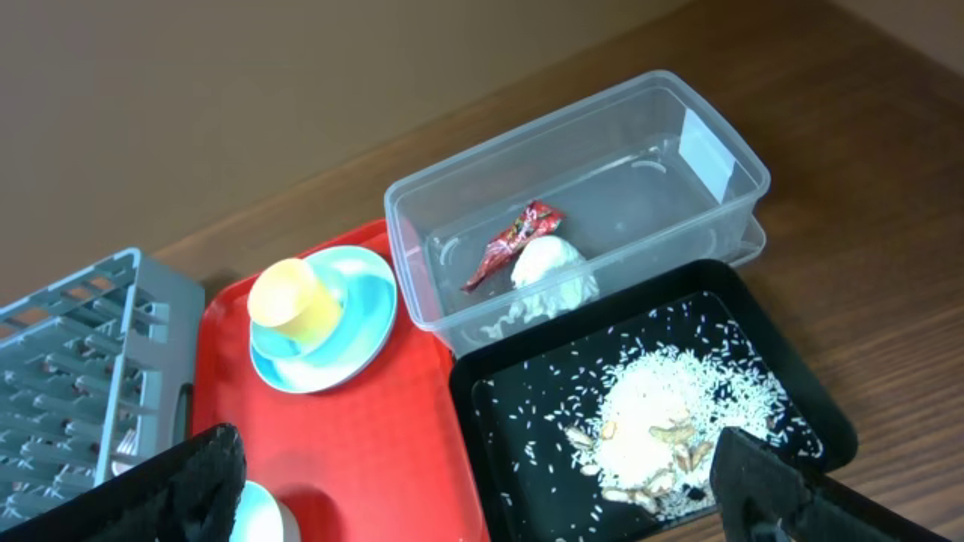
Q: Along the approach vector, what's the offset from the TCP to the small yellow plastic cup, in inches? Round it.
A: 13 inches
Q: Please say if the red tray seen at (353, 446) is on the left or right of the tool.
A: Left
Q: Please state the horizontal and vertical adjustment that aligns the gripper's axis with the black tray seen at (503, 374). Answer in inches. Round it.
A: Right by 1 inch; down by 8 inches
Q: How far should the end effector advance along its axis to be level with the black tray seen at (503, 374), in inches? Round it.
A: 12 inches
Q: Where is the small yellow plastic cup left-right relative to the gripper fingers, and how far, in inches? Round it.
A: Left by 7 inches
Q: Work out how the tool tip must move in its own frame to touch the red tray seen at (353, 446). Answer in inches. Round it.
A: Left by 5 inches / down by 11 inches / forward by 11 inches
